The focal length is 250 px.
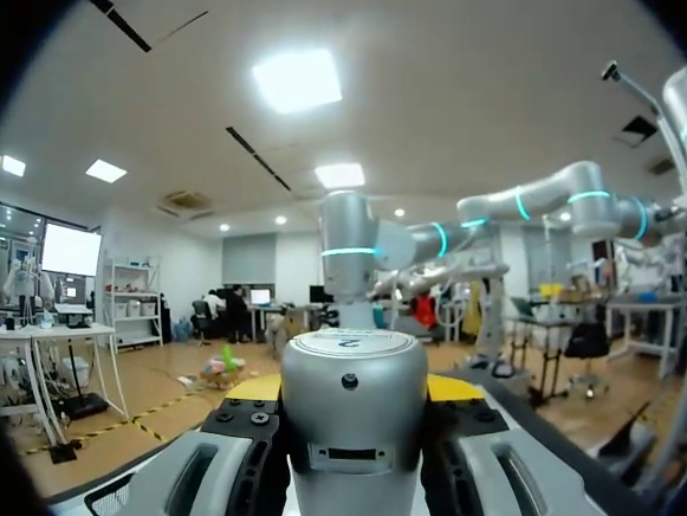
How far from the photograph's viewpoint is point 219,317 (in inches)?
185.48

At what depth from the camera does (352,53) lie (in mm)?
1385

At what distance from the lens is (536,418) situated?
0.302 m

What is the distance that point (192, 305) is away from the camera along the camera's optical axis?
4649 millimetres

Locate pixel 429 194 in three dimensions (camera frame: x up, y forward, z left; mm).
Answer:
(1054, 3864, -1405)

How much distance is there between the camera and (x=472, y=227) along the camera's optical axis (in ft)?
2.247

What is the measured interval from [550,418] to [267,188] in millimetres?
4339

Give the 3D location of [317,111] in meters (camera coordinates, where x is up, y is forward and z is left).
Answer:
(1.372, 2.062, 0.261)

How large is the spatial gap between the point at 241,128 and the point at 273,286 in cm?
361.8

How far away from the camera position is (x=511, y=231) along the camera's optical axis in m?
4.390

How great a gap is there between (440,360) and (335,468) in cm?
355.5

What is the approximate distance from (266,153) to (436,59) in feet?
6.846

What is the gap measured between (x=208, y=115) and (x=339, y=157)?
1636 mm

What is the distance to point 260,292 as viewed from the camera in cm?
502.6

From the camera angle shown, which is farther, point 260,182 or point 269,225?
point 269,225

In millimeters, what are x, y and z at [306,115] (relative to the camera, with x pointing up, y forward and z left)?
(1361, 2102, 366)

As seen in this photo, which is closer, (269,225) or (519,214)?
(519,214)

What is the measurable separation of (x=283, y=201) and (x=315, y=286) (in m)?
1.657

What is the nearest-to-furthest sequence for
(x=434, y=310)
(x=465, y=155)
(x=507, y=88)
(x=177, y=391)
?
(x=507, y=88)
(x=177, y=391)
(x=465, y=155)
(x=434, y=310)

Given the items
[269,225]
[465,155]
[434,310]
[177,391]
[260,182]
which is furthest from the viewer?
[269,225]

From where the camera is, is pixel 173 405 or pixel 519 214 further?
pixel 173 405

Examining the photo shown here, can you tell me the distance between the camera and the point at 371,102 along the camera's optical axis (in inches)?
76.13

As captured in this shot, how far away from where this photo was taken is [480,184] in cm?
333.6
